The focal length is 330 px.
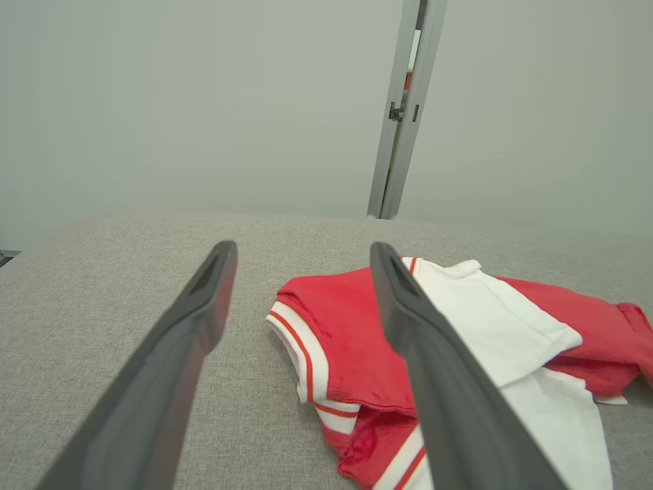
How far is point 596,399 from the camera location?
25.7 centimetres

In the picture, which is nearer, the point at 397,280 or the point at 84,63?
the point at 397,280

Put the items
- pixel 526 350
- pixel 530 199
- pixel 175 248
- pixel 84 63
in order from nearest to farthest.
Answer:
pixel 526 350 → pixel 175 248 → pixel 84 63 → pixel 530 199

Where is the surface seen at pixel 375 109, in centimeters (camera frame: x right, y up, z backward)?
(10.2, 28.6, -70.5)

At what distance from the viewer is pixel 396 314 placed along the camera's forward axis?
3.38 inches

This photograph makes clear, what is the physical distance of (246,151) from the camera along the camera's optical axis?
71.9cm

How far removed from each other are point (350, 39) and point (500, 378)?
63.2 cm

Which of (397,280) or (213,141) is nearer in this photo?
(397,280)

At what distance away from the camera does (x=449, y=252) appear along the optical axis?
0.422 meters

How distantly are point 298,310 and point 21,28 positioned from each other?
2.632 feet

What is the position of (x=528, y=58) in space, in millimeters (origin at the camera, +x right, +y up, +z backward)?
(405, 375, -681)

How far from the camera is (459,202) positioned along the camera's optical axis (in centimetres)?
83.1

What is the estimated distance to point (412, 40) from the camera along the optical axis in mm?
648

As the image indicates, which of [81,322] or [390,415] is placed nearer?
[390,415]

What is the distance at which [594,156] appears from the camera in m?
0.802

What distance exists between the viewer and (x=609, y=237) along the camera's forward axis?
1.784 feet

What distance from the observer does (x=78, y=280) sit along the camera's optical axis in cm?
30.2

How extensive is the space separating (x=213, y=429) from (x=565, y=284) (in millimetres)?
384

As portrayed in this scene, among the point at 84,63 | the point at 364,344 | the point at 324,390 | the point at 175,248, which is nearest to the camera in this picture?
the point at 324,390

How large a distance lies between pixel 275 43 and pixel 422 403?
0.703m

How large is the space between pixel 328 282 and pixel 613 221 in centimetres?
96.0

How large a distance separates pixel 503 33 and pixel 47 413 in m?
0.869

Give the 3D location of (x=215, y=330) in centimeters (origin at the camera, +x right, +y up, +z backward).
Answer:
(-2.8, -2.2, -8.3)
